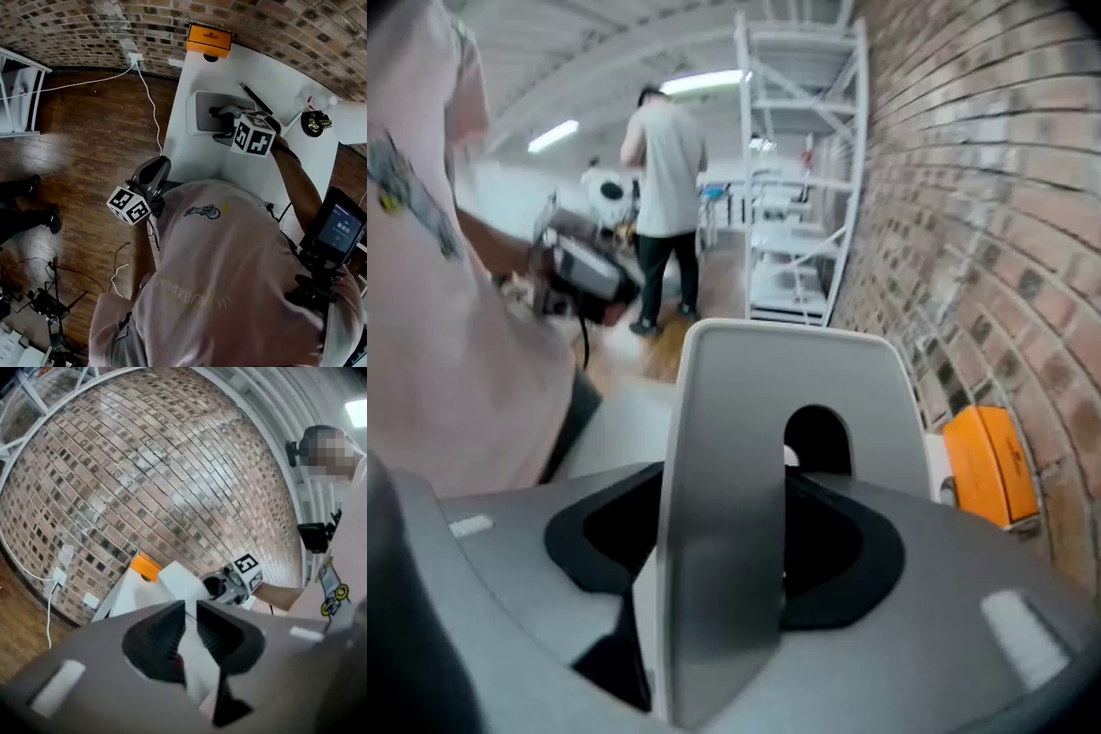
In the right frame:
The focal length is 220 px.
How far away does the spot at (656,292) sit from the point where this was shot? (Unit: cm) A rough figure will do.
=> 153 cm
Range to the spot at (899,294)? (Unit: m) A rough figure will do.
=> 0.57 m
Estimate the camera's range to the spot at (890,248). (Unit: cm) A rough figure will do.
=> 63 cm
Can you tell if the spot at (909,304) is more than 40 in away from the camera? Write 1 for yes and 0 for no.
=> 0
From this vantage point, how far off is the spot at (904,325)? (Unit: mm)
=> 540 mm
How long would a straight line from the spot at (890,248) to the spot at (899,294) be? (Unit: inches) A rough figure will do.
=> 8 in
